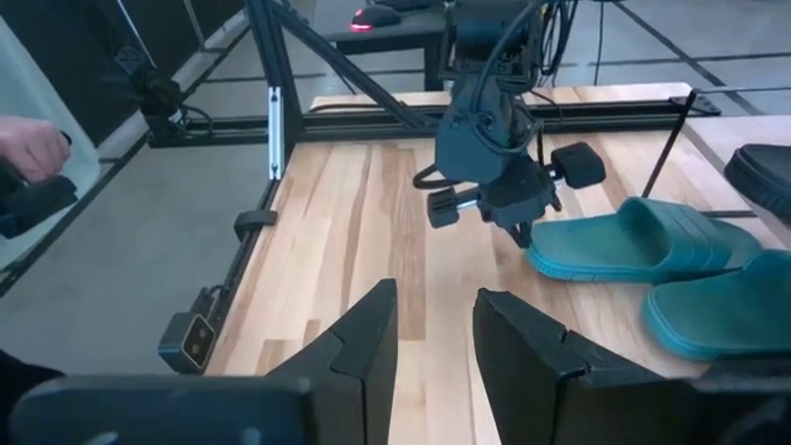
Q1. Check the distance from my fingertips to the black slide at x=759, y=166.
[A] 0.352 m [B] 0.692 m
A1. A

